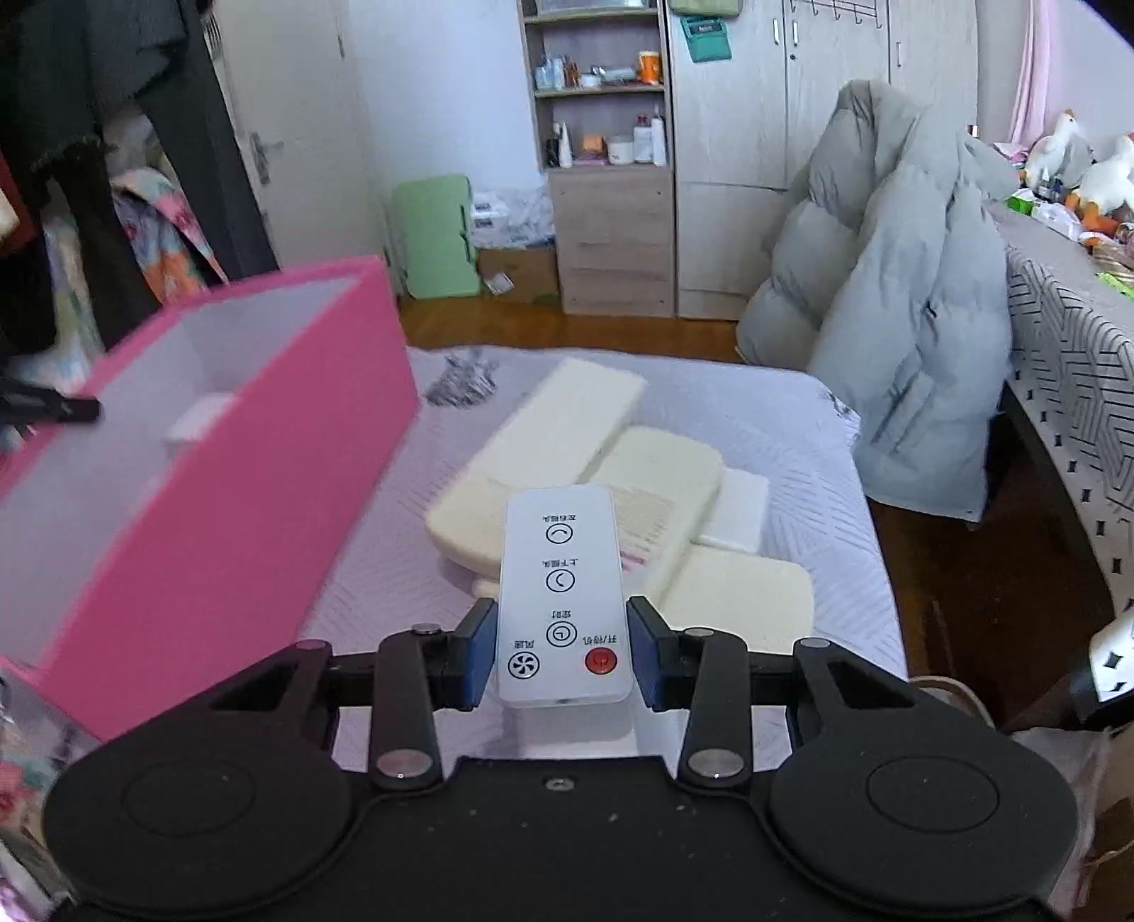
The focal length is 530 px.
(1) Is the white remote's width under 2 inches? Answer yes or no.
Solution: yes
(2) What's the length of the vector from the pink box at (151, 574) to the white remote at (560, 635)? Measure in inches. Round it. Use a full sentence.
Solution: Between the pink box at (151, 574) and the white remote at (560, 635), the distance is 5 inches.
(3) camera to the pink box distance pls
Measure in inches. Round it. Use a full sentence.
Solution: The estimated depth of the pink box from the camera is 5 inches.
